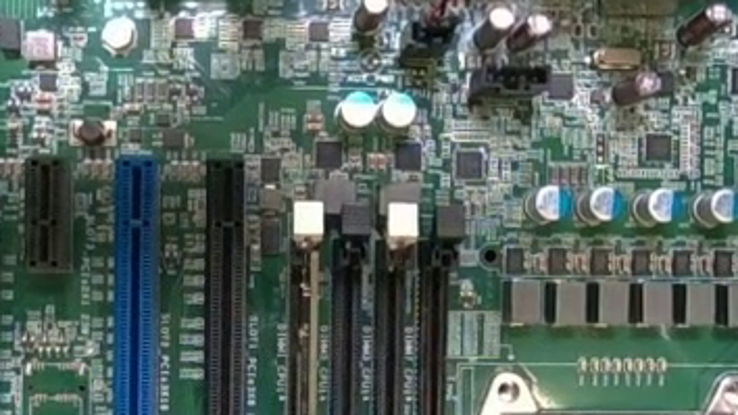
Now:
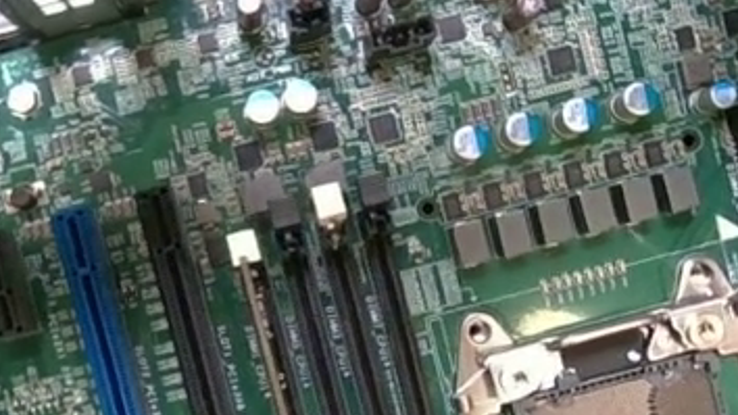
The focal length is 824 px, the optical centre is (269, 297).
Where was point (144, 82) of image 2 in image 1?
[244, 52]
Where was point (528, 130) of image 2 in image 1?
[612, 206]
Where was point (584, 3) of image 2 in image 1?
[695, 98]
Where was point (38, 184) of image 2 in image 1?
[110, 124]
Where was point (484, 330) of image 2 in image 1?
[513, 391]
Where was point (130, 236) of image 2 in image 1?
[188, 202]
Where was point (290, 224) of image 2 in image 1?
[358, 233]
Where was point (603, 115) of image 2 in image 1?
[684, 212]
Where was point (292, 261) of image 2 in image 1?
[346, 271]
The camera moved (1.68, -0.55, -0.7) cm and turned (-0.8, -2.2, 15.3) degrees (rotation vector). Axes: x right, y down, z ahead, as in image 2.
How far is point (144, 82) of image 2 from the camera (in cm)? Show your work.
In image 1: (244, 52)
Lens distortion: small
Corrected for the turn = (244, 52) rotated by (0.8, 2.2, -15.3) degrees = (210, 51)
Disparity in x = 210 - 144 = 66 px
Pixels from centre = 210 - 269 = -59 px
Depth = (focal length * move right - pixels from centre * move ahead) / disparity = (824 * 1.68 - (-59) * (-0.7)) / 66 = (1384.32 - 41.3) / 66 = 1343.02 / 66 = 20.3 cm
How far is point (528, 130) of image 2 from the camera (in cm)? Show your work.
In image 1: (612, 206)
Lens distortion: small
Corrected for the turn = (612, 206) rotated by (0.8, 2.2, -15.3) degrees = (612, 100)
Disparity in x = 612 - 528 = 84 px
Pixels from centre = 612 - 269 = 343 px
Depth = (focal length * move right - pixels from centre * move ahead) / disparity = (824 * 1.68 - 343 * (-0.7)) / 84 = (1384.32 - (-240.1)) / 84 = 1624.42 / 84 = 19.3 cm
